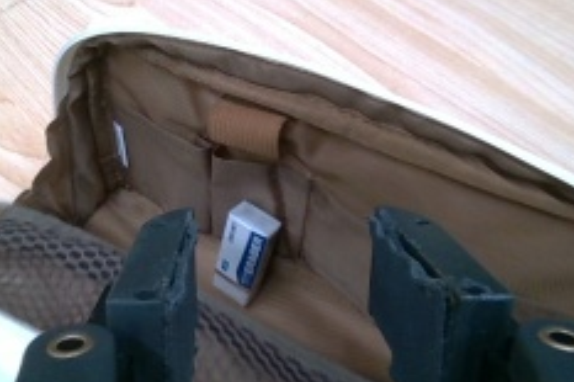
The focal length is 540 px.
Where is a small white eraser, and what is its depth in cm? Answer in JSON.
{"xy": [250, 230], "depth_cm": 19.7}
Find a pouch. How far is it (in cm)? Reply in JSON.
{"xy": [200, 124], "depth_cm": 18.4}
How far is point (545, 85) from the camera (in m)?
0.284
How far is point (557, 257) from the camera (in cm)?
14.7
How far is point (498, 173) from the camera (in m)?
0.140
